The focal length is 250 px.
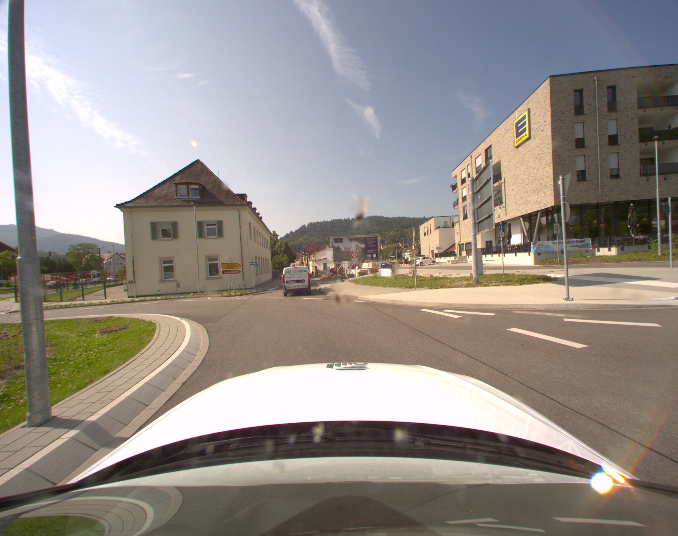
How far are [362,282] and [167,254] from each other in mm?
19940

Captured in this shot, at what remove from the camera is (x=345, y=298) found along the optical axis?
12.4 meters

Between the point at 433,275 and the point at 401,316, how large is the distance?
11446mm

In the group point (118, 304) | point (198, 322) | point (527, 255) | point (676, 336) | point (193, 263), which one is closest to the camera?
point (676, 336)

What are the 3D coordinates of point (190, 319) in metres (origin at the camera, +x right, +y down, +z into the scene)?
(-5.10, 1.73, 8.43)

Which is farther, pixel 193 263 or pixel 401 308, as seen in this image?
pixel 193 263

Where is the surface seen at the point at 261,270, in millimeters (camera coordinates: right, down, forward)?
(-11740, 550, 36446)

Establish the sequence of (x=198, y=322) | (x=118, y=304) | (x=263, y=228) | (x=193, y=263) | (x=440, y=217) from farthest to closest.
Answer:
(x=440, y=217)
(x=263, y=228)
(x=193, y=263)
(x=118, y=304)
(x=198, y=322)

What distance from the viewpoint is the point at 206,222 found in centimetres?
2576

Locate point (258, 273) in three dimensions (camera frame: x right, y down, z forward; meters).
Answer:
(-10.74, 0.90, 31.96)

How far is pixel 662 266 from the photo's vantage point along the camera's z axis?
13.6m

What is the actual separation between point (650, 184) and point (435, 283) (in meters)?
26.6

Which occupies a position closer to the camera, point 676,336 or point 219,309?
point 676,336

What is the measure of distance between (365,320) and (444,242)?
56.7m

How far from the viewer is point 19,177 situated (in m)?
2.32

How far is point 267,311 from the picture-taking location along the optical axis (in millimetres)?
9328

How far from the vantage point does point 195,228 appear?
25.4m

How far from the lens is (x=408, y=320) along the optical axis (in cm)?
698

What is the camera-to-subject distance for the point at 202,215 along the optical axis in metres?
25.5

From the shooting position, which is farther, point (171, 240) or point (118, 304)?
point (171, 240)

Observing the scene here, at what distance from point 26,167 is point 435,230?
213 ft

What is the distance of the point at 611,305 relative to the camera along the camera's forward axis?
7.02 m

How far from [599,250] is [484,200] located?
18536mm
